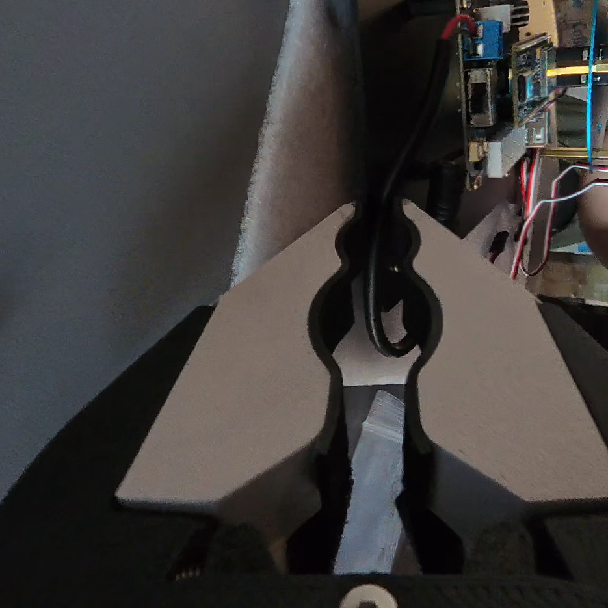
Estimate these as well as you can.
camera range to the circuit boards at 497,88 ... 14.7 cm
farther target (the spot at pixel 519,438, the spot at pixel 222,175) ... the spot at pixel 222,175
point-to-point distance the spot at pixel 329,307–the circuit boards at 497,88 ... 9.9 cm
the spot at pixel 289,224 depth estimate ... 13.4 cm
